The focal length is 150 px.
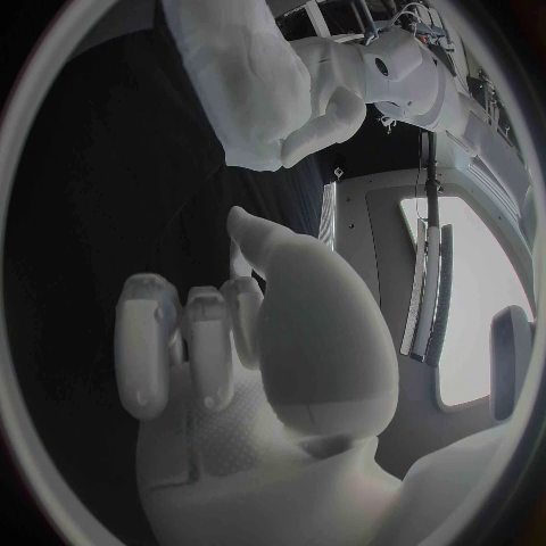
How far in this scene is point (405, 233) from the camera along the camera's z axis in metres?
1.293

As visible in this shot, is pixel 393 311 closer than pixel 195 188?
No

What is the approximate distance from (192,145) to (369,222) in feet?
6.225

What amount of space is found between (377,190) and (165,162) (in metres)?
2.464

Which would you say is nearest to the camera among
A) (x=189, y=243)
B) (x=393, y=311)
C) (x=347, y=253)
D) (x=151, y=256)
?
(x=151, y=256)

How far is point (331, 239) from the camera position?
173.9cm

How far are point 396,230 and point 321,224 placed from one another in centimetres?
95.5

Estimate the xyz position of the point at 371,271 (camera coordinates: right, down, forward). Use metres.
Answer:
(1.018, -0.007, 1.317)

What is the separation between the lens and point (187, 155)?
464 mm

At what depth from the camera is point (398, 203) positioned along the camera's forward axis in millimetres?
1511

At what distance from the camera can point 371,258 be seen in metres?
1.379

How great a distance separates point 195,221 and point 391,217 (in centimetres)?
205.9

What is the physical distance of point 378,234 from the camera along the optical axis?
4.797 feet

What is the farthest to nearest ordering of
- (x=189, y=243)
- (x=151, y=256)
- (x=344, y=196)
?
(x=344, y=196) > (x=189, y=243) > (x=151, y=256)

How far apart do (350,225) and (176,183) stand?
6.084ft

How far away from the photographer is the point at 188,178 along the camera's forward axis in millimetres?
481

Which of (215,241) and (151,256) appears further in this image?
(215,241)

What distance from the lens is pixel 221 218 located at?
63.1 centimetres

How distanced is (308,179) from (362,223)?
0.789 m

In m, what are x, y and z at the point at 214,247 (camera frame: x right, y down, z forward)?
(-0.223, -0.082, 0.602)

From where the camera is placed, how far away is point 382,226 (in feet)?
4.849

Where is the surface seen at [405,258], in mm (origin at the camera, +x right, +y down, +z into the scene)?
(1389, -109, 1184)

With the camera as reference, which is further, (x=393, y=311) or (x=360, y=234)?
(x=360, y=234)
